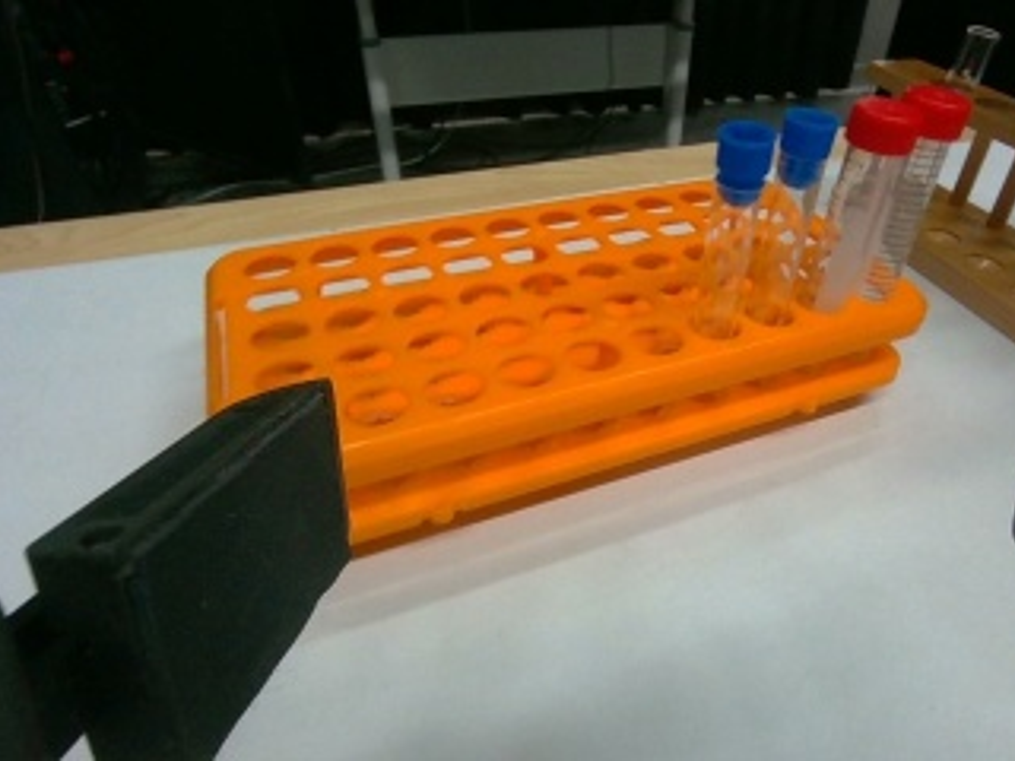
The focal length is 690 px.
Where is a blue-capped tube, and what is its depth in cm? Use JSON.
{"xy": [743, 134], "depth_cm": 19.4}
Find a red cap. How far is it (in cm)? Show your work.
Position in the image: (883, 118)
Endpoints: (852, 116), (915, 137)
Span in pixels = √((915 - 852)² + (137 - 116)²) = 66 px
Physical span ≈ 1.9 cm
Distance from the camera = focal length × physical span / span in pixels = 690 × 1.9 / 66 = 19.9 cm
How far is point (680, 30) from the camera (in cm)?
168.5
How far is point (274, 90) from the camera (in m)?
1.43
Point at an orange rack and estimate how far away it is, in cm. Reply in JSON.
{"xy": [505, 347], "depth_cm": 22.1}
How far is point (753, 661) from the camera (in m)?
0.19
